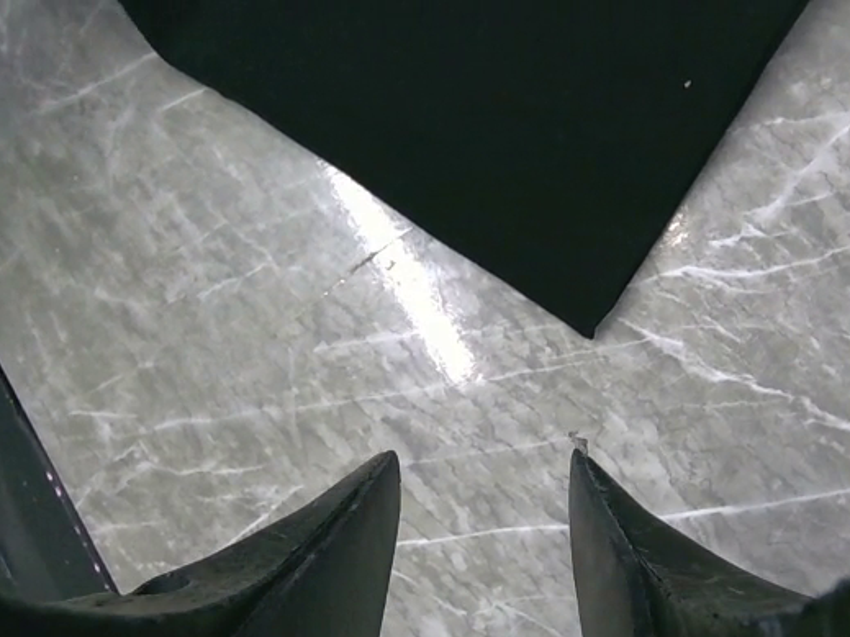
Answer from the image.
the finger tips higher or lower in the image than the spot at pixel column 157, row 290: Lower.
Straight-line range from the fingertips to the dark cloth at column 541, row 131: 193 mm.
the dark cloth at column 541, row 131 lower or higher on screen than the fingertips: Higher.
